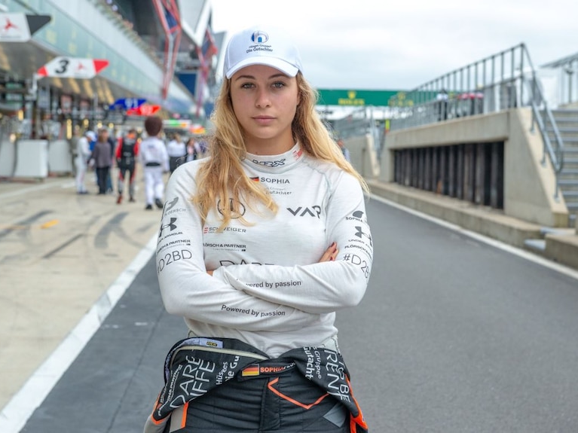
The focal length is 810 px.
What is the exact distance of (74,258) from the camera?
1024cm

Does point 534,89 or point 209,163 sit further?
point 534,89

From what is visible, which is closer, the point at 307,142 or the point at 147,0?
the point at 307,142

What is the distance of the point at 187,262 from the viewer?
7.25ft

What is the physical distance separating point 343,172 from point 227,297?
0.53 metres

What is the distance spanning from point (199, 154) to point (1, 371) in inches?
125

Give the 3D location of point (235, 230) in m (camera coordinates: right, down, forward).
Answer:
(-0.14, 0.04, 2.18)

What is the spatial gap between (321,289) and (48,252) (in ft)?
30.0

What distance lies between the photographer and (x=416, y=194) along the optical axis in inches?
879

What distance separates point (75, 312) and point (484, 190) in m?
11.9

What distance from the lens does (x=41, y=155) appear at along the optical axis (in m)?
25.9

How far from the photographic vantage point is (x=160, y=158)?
55.2ft

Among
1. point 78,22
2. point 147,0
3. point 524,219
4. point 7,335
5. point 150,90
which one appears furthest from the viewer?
point 147,0

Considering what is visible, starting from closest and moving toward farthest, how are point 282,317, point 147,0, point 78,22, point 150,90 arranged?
1. point 282,317
2. point 78,22
3. point 150,90
4. point 147,0

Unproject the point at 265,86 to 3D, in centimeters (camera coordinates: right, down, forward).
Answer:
(-7, -36, 225)

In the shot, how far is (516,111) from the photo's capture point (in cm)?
1507

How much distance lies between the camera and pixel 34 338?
6.19 metres

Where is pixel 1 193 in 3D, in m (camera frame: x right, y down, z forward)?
(-7.41, -0.58, 20.71)

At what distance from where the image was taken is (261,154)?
7.67ft

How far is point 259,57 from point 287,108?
0.58 ft

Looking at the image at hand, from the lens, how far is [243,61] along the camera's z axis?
2198 millimetres

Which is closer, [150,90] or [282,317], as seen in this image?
[282,317]

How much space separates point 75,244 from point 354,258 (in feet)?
32.4
